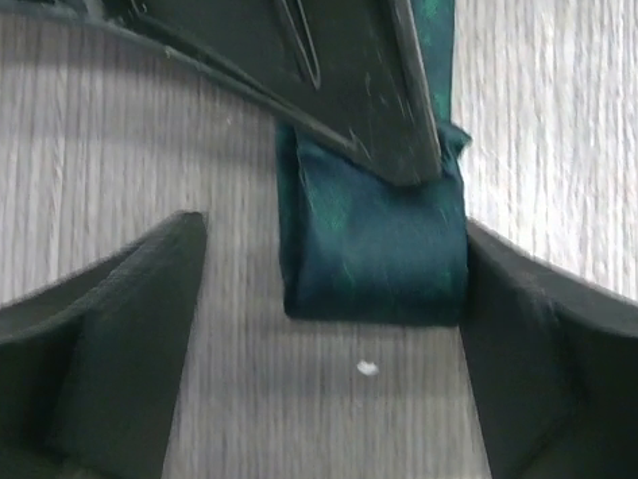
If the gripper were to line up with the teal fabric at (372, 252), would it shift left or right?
right
